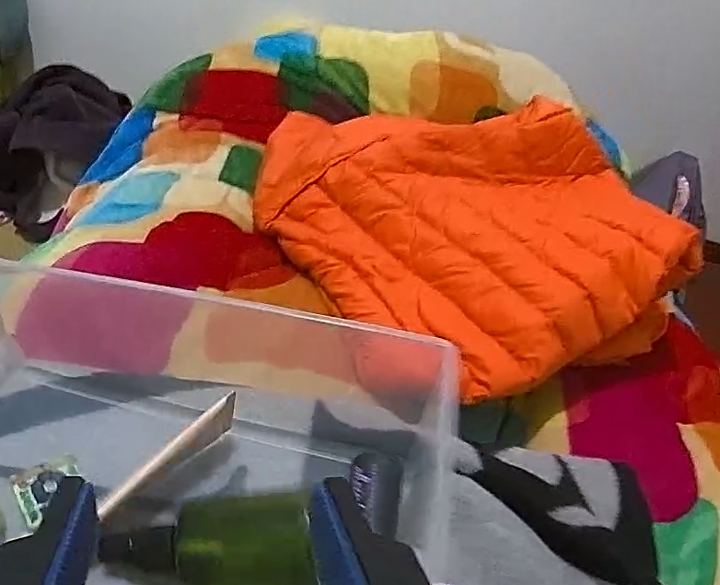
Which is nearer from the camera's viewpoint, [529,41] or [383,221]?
[383,221]

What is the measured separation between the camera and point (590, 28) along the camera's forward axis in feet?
4.95

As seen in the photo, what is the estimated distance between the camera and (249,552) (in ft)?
0.65

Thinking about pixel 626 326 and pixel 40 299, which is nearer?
pixel 40 299

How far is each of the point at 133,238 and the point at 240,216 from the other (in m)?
0.14

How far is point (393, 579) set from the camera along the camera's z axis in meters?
0.09

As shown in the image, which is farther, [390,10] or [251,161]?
[390,10]

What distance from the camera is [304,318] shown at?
0.26 meters

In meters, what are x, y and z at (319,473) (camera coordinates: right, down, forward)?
(-0.018, 0.089, 0.273)

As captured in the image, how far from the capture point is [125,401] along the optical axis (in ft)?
0.95

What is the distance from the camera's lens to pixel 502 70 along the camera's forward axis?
2.769ft

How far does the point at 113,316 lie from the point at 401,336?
14.5cm

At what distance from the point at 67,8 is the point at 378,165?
1540 millimetres

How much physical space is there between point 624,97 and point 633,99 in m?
0.04

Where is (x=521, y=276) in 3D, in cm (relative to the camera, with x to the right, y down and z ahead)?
(14.2, -1.6, 48.3)

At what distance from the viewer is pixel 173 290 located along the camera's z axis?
0.26 m

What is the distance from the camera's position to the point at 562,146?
2.066ft
